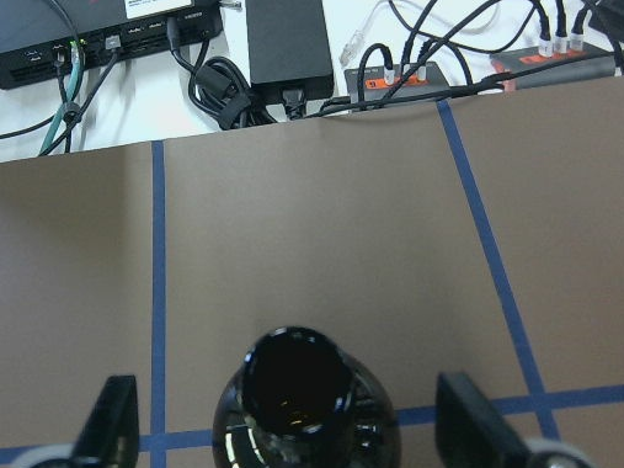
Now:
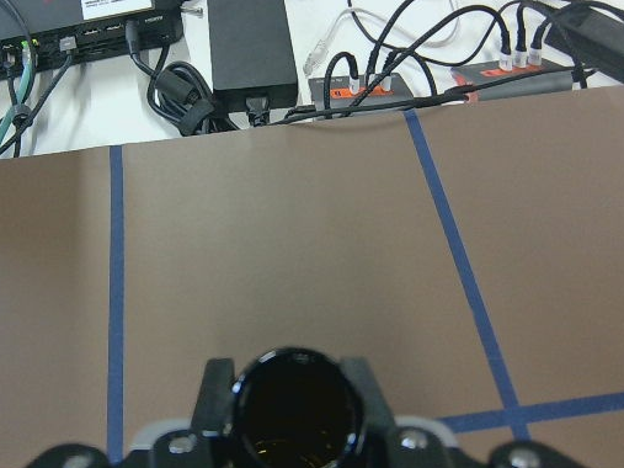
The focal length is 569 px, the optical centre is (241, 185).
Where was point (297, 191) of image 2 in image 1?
[329, 182]
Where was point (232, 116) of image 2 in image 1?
[269, 108]
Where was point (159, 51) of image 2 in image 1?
[199, 45]
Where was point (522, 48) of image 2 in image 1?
[562, 33]
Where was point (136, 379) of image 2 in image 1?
[177, 360]
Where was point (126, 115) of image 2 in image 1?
[169, 109]
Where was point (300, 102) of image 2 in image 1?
[336, 93]
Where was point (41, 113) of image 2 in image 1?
[89, 110]
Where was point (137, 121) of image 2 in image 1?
[179, 114]
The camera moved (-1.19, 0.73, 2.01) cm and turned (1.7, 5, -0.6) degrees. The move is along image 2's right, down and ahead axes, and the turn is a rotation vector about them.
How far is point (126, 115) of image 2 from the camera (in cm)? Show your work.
Match in image 1: (169, 109)
Lens distortion: small
Without the rotation = (169, 109) rotated by (-1.7, -5, 0.6) degrees = (119, 124)
Shift in y = 124 - 115 = 9 px, too small to triangulate
Depth: about 57.5 cm
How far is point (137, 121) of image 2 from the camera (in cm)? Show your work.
Match in image 1: (179, 114)
Lens distortion: small
Without the rotation = (179, 114) rotated by (-1.7, -5, 0.6) degrees = (129, 129)
Shift in x = 129 - 137 = -8 px, too small to triangulate
Depth: about 57.1 cm
